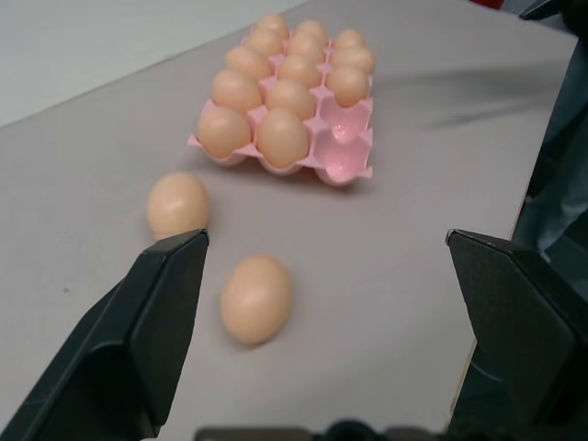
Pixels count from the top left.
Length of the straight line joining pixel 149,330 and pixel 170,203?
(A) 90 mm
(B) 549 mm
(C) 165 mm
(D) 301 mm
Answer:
(C) 165 mm
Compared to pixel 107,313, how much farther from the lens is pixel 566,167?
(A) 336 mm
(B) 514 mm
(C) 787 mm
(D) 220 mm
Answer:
(C) 787 mm
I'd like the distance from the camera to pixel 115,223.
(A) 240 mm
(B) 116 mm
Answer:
(A) 240 mm
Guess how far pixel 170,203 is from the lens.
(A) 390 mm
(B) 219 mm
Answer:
(B) 219 mm
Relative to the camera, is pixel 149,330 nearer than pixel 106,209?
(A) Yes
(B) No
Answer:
(A) Yes
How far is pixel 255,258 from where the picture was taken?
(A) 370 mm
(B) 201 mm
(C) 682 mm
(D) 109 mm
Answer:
(B) 201 mm
